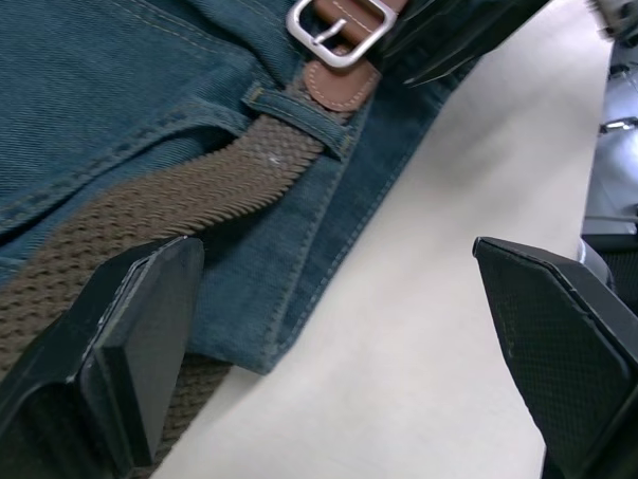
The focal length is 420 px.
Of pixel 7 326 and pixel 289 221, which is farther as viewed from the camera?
pixel 289 221

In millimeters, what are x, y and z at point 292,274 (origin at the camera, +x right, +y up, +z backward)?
(-10, -13, -158)

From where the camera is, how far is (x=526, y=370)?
0.080 metres

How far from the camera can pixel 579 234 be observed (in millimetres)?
245

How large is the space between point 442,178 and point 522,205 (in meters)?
0.054

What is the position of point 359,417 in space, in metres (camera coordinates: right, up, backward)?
(0.017, -0.075, -0.177)

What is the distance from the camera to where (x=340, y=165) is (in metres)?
0.178

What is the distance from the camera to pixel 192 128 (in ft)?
0.535

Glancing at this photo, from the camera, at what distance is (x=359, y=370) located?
181 mm

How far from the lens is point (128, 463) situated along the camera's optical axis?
6.5 centimetres

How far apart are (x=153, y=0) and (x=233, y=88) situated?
0.050m

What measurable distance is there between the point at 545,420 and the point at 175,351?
0.225 feet

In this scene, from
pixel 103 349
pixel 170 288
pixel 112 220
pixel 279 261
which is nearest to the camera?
pixel 103 349

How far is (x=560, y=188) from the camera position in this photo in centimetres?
24.7

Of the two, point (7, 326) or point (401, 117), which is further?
point (401, 117)

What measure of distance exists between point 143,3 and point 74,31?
0.100 feet

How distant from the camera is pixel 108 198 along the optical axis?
109 millimetres

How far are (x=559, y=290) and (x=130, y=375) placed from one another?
0.226 ft

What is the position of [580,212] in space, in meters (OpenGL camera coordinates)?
(0.156, 0.016, -0.249)

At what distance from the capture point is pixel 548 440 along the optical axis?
0.241 ft

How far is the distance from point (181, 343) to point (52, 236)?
0.046 meters

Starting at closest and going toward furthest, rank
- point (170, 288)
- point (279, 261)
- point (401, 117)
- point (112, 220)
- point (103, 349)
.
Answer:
point (103, 349) < point (170, 288) < point (112, 220) < point (279, 261) < point (401, 117)
